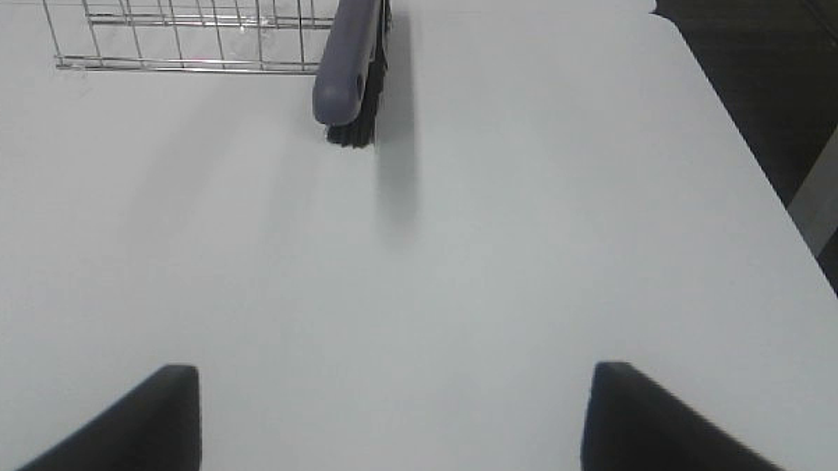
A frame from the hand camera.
- the brush @ (350, 25) in-plane gripper correction: 2.1cm to the left, 3.2cm up
- the brush @ (350, 25) approach depth from the fingertips: 41.5cm
